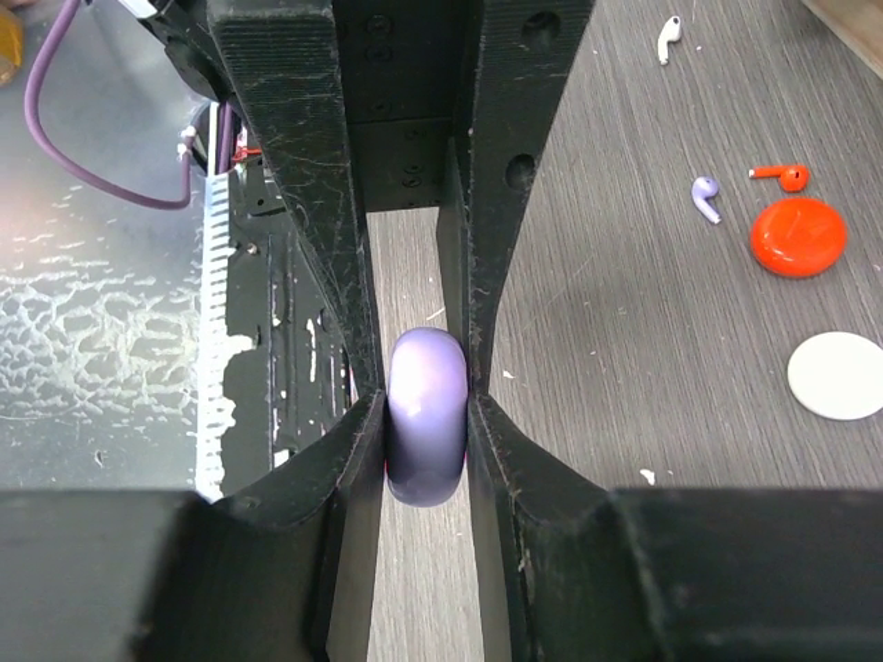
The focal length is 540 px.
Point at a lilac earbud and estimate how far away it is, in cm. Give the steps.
Location: (707, 186)
Opposite edges: (704, 176), (707, 218)
Size in pixels = √((707 - 704)² + (218 - 176)²) = 42 px
Actual size ≈ 2.7 cm
Distance from the camera = focal length · actual size / size in pixels = 540 · 2.7 / 42 = 34.7 cm
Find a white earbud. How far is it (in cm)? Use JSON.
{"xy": [672, 31], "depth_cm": 39.1}
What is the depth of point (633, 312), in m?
0.353
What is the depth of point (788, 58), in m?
0.368
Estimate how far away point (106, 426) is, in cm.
44.6
